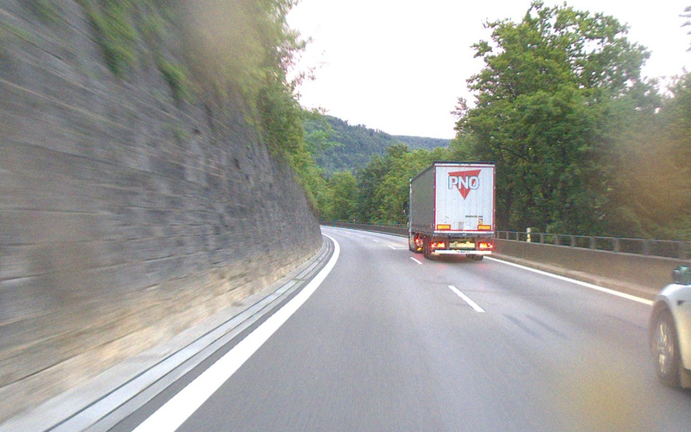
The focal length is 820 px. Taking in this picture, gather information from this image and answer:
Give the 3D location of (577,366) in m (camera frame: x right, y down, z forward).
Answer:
(2.54, 1.58, 8.81)

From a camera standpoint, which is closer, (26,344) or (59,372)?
(26,344)

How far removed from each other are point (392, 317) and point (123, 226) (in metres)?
5.35

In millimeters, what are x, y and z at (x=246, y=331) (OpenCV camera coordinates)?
(-1401, 1565, 11697)

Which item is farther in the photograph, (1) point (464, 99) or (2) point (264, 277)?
(1) point (464, 99)

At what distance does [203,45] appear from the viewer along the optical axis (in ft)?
63.6

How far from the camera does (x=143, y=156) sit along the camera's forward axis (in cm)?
1123

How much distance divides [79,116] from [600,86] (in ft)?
183

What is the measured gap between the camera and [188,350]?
32.6ft

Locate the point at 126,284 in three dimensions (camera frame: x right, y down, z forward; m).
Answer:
(-2.44, 0.73, 9.33)

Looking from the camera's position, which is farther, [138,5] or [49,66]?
[138,5]

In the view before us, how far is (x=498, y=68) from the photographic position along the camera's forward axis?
189ft

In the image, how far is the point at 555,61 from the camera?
201 feet

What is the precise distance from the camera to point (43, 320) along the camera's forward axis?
7004 millimetres

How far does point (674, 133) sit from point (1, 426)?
173 ft

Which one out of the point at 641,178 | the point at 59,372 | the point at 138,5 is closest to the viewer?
the point at 59,372

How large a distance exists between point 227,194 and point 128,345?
8160mm

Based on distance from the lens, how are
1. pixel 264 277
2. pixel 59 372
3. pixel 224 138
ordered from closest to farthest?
pixel 59 372
pixel 224 138
pixel 264 277

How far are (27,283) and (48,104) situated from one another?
215 cm

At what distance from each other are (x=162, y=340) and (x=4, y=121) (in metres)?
3.67

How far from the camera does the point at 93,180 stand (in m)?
9.03

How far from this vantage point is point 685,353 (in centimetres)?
749

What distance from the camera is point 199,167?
14.8 metres
